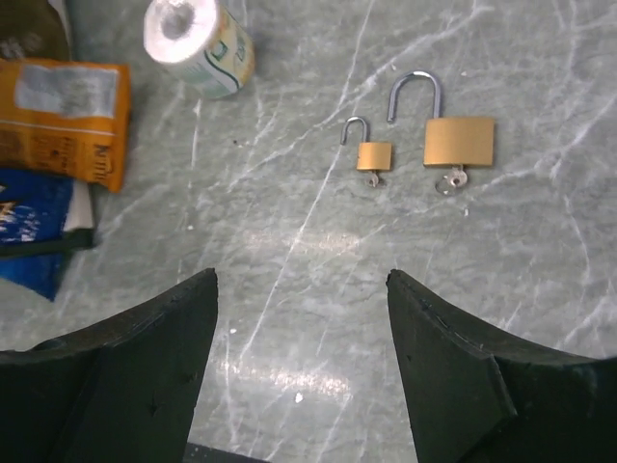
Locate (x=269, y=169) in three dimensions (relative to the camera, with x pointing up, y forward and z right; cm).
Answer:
(7.3, 46.3, -5.6)

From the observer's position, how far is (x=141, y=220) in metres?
0.512

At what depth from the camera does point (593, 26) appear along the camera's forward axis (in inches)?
14.78

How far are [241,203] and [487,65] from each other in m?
0.317

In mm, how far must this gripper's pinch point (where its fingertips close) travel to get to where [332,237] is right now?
278

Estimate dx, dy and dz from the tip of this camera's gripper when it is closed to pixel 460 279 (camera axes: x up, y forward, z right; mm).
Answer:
(-31, 229, 150)

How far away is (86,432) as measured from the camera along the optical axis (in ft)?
0.219

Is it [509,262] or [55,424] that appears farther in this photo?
[509,262]

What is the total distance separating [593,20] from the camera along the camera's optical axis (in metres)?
0.376

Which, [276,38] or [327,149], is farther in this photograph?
[276,38]

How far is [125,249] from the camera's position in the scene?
51.3 cm

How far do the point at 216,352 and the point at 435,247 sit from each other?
0.915 feet

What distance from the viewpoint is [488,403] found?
6.3 cm

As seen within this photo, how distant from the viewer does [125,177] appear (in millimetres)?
532

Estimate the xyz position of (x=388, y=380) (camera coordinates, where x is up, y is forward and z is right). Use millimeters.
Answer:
(-154, 385, 74)

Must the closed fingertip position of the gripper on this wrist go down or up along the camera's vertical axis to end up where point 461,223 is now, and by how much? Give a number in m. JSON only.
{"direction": "up", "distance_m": 0.025}

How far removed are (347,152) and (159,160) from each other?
0.264 metres

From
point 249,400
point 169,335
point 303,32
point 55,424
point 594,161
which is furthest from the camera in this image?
point 303,32

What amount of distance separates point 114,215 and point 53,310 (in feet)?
0.539

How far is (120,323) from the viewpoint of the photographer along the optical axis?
8.9 cm

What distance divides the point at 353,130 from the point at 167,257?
28.4 cm

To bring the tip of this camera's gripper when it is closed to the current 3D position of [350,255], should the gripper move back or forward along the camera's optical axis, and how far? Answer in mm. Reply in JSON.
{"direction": "forward", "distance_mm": 267}

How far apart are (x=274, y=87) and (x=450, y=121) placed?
0.222 meters

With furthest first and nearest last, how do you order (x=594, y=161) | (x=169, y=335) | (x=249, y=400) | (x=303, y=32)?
1. (x=303, y=32)
2. (x=249, y=400)
3. (x=594, y=161)
4. (x=169, y=335)

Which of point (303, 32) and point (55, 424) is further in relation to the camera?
point (303, 32)

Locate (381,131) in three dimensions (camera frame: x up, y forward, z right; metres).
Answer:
(0.110, 0.427, 0.074)

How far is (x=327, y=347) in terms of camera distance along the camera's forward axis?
1.342 ft
